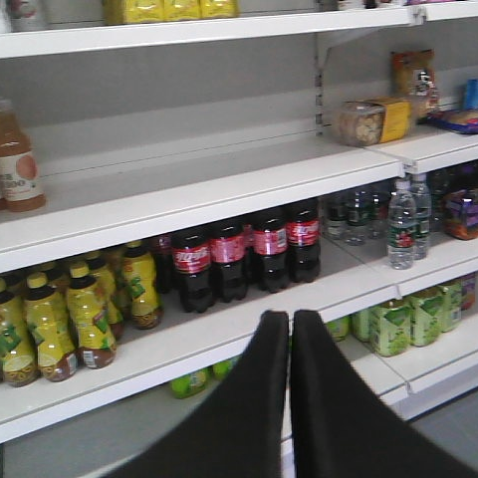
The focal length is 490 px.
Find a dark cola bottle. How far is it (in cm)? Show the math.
Pixel: (190, 248)
Opposite edges: (177, 272), (209, 267)
Span in the image = √((209 − 177)² + (272 − 267)²) = 32 px
Physical span ≈ 6.8 cm
Distance = focal length × physical span / span in the image = 490 × 6.8 / 32 = 104.1 cm
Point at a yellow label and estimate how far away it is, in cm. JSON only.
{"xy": [87, 303], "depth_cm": 87.4}
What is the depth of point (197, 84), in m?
1.12
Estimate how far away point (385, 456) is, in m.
0.06
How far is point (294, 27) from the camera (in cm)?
81.9
